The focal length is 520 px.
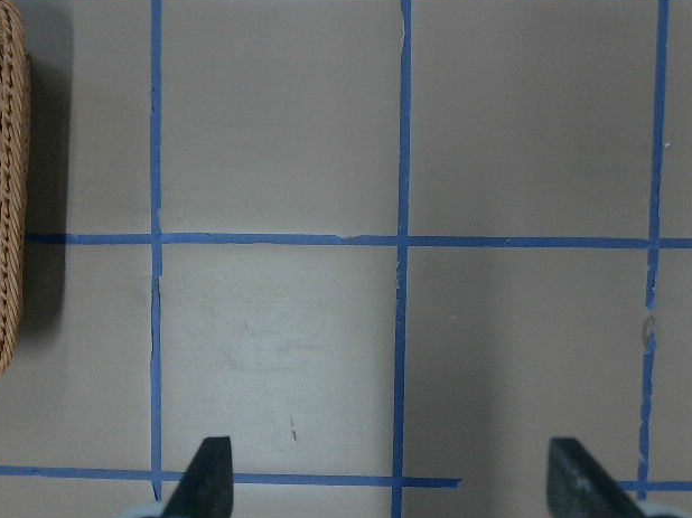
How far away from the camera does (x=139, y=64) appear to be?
50.2 centimetres

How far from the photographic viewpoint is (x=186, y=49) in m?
0.500

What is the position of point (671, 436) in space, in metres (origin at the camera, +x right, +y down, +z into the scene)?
(0.318, 0.174, 0.505)

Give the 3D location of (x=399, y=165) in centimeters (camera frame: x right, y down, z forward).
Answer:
(5.1, -9.0, 50.0)

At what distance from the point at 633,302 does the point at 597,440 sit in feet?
0.456

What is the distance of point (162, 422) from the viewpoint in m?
0.513

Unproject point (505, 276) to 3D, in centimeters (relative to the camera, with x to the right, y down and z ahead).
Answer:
(15.4, 1.7, 50.2)

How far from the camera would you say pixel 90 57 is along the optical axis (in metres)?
0.503

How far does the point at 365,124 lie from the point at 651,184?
0.279 m

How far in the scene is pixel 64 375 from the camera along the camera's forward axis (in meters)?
0.513

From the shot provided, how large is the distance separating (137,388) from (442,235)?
33.6 cm

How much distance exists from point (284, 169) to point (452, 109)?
0.560ft

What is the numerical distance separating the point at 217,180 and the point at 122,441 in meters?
0.276

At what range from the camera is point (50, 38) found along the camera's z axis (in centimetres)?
50.3

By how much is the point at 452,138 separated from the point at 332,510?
384mm

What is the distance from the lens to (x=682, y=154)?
19.49 inches

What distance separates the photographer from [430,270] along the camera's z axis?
0.503 meters

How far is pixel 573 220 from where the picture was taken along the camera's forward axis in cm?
49.9
